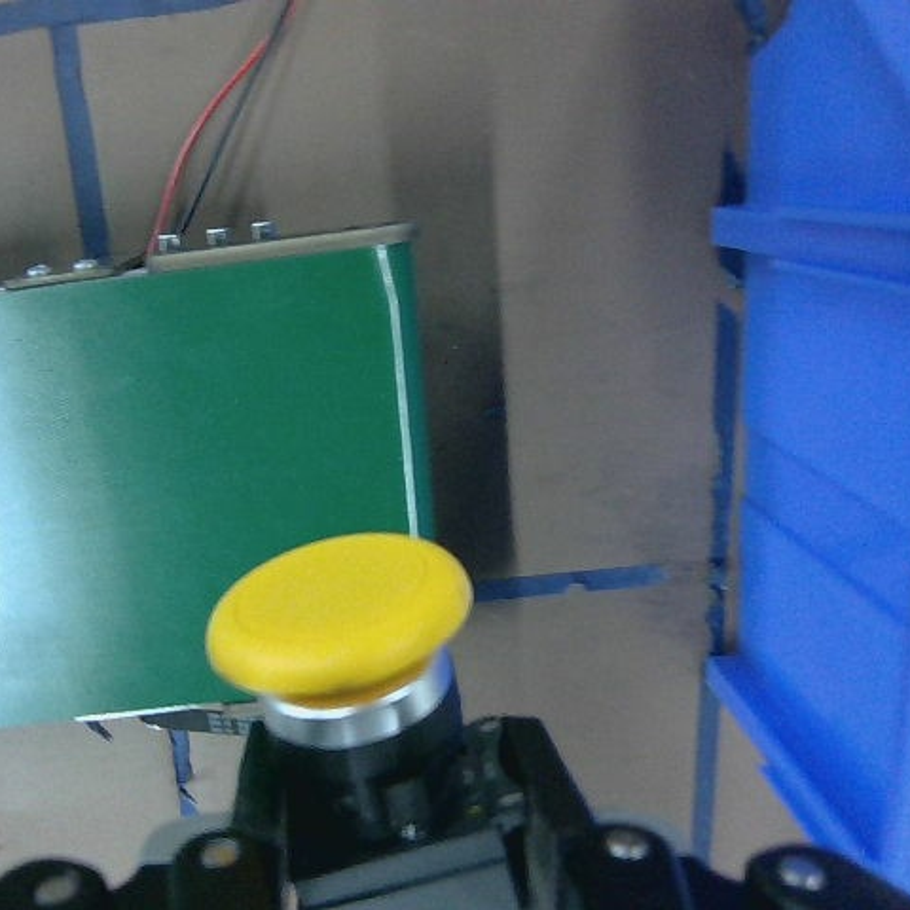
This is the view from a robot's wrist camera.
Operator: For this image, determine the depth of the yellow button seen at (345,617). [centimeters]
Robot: 13 cm.
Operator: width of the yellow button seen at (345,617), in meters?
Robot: 0.04 m.
